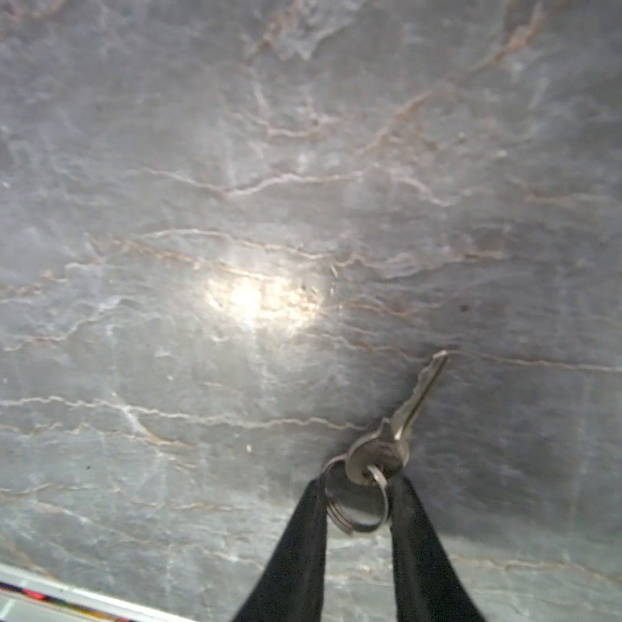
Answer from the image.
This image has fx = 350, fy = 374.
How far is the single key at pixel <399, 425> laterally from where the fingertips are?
Close to 11 millimetres right.
